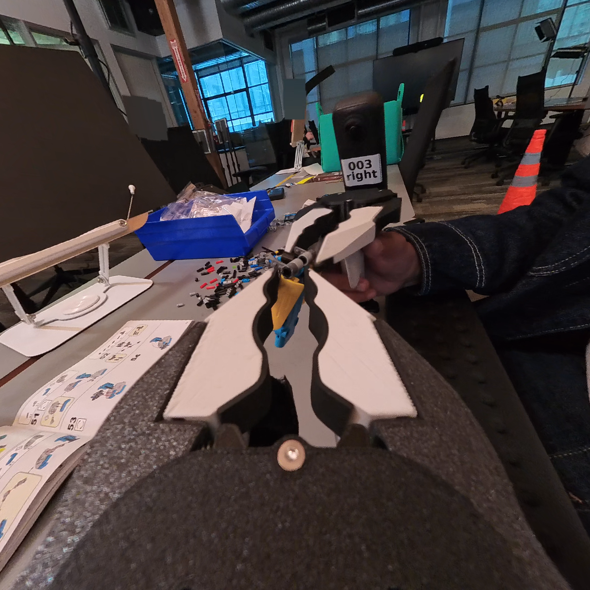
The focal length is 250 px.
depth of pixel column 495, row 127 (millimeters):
3337
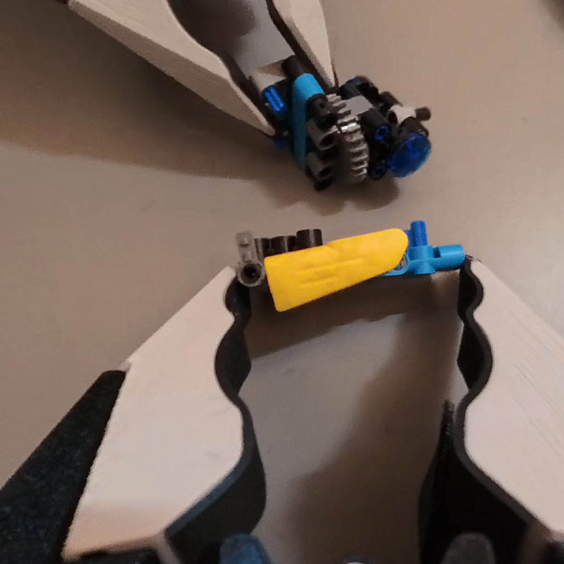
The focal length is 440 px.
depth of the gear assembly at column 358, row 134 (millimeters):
140
